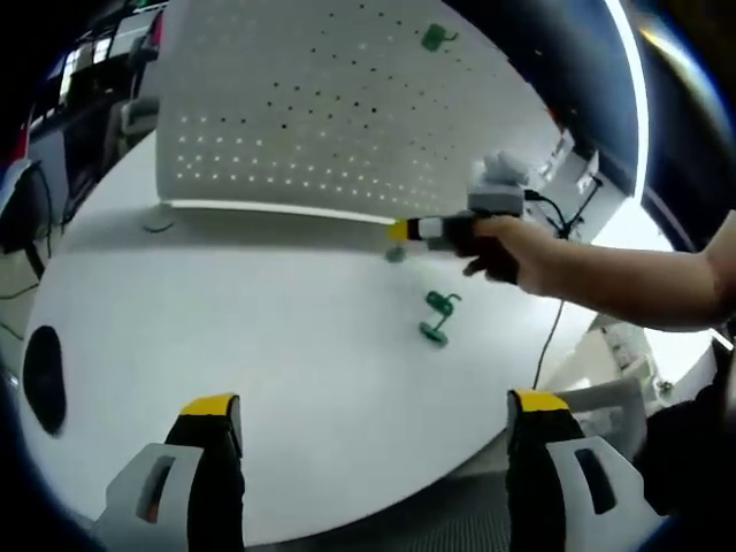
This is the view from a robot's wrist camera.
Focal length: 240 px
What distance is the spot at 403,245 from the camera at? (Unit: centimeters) around 40.7 centimeters
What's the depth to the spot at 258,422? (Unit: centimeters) around 15.2 centimeters
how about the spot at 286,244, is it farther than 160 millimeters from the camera yep
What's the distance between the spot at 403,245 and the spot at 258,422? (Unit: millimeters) around 337 millimeters
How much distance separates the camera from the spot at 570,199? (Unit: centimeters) around 345.9 centimeters
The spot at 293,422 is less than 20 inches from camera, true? yep
